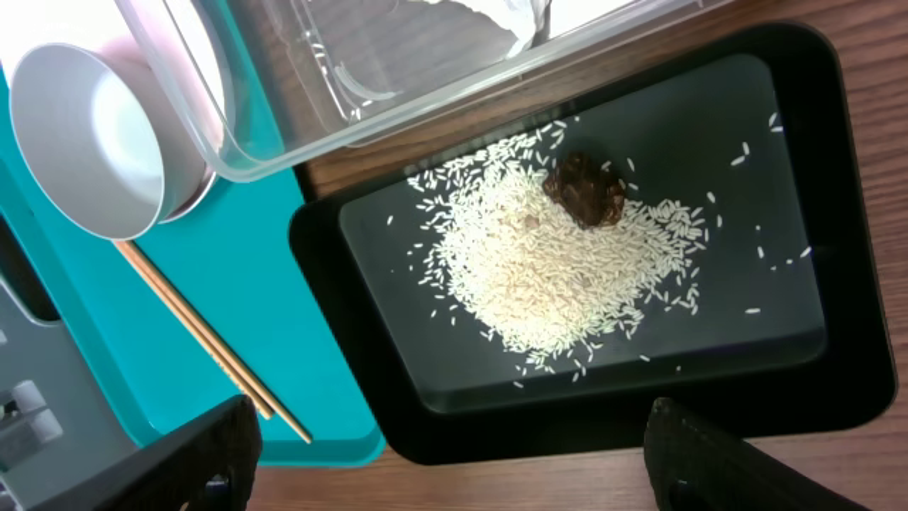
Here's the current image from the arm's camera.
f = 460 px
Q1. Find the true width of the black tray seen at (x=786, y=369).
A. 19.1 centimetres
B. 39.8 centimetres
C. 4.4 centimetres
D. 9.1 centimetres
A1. A

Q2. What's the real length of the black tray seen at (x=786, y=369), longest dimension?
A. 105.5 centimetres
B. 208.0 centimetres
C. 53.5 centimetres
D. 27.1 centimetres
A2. D

